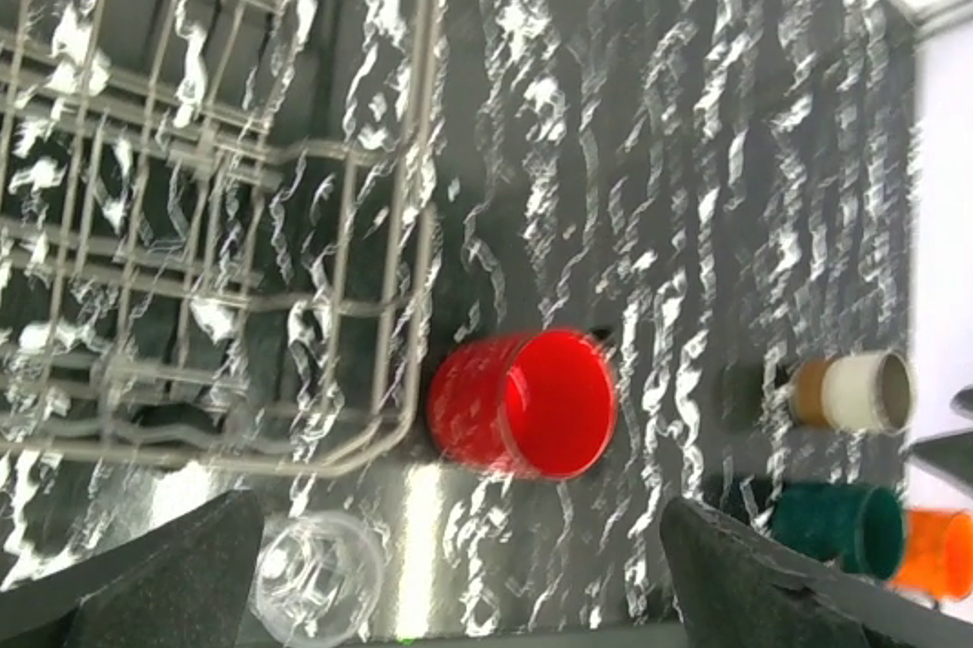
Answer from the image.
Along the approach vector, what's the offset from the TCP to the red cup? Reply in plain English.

About 239 mm along the axis.

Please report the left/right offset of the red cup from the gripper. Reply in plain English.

Approximately 37 mm to the right.

